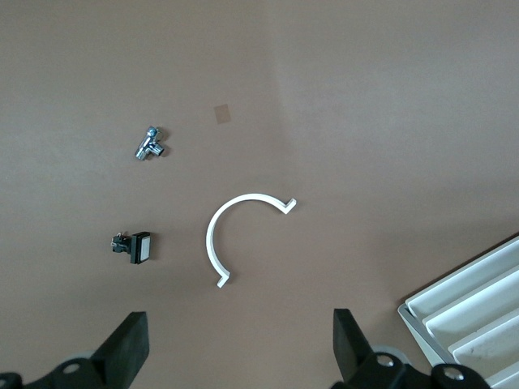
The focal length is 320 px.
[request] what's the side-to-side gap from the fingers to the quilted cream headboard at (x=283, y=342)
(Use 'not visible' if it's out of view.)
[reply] not visible
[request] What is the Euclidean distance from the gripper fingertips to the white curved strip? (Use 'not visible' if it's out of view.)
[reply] 382 mm.
